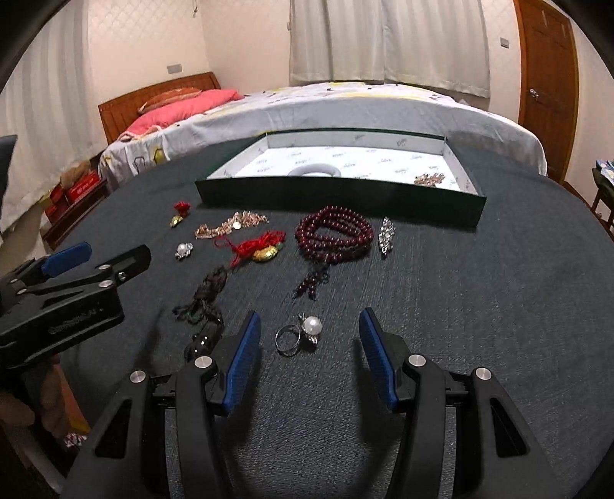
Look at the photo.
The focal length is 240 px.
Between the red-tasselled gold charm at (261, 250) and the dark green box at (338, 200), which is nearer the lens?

The red-tasselled gold charm.

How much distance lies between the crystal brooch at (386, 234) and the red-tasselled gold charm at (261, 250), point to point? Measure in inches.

4.1 inches.

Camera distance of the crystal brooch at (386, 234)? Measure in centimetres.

18.8 centimetres.

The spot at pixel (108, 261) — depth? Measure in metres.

0.100 metres.

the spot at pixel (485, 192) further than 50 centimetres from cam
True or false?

False.

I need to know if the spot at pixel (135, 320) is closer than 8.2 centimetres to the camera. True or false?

False.

